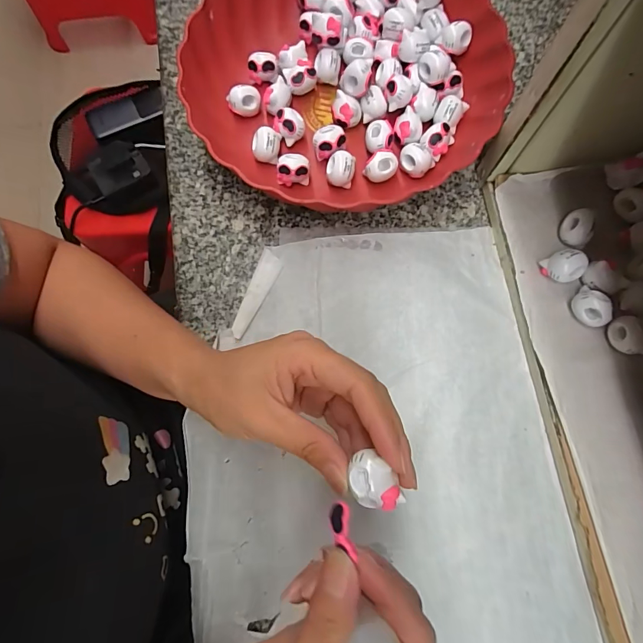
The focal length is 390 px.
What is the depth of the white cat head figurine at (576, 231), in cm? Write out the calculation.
Endpoints: (577, 209), (577, 249)
Real size ≈ 2.8 cm
Apparent size = 249 − 209 = 40 px
Depth = focal length × real size / apparent size = 390 × 2.8 / 40 = 27.3 cm
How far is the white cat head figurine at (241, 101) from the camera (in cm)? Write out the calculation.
Endpoints: (226, 100), (261, 100)
Real size ≈ 2.9 cm
Apparent size = 261 − 226 = 35 px
Depth = focal length × real size / apparent size = 390 × 2.9 / 35 = 32.3 cm
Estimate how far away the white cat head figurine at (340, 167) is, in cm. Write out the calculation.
Endpoints: (341, 149), (341, 188)
Real size ≈ 3.0 cm
Apparent size = 188 − 149 = 39 px
Depth = focal length × real size / apparent size = 390 × 3.0 / 39 = 30.0 cm
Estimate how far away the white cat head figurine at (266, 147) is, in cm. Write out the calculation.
Endpoints: (266, 125), (266, 163)
Real size ≈ 3.0 cm
Apparent size = 163 − 125 = 38 px
Depth = focal length × real size / apparent size = 390 × 3.0 / 38 = 30.8 cm
